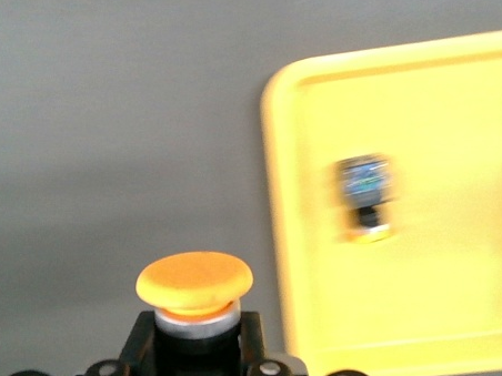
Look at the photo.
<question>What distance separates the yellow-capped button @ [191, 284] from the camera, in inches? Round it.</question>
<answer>Roughly 5 inches.</answer>
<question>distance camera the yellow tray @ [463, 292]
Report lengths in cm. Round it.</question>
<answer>Roughly 44 centimeters.</answer>
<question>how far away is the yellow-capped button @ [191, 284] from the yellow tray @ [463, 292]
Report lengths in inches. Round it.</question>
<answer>Roughly 16 inches.</answer>
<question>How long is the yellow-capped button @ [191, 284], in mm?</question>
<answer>Roughly 38 millimeters.</answer>
